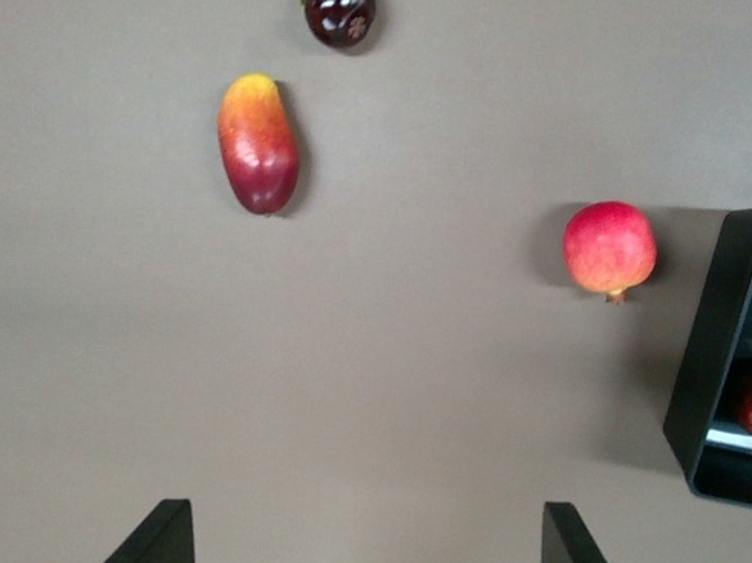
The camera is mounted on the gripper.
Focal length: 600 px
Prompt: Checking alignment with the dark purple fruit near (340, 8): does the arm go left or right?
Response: Left.

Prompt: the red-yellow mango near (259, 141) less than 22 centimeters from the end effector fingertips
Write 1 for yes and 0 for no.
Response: 0

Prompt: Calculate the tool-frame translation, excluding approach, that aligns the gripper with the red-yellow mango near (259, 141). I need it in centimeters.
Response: 11.5 centimeters to the left, then 17.5 centimeters up.

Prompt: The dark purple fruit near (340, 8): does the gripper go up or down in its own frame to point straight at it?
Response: Up.

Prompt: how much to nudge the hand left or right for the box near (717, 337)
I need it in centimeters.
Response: 26.7 centimeters to the right.

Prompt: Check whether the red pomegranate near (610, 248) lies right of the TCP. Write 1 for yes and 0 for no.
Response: 1

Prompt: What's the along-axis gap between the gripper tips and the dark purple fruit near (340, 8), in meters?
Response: About 0.343 meters.

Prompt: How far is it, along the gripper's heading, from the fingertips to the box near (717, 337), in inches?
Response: About 12.7 inches.

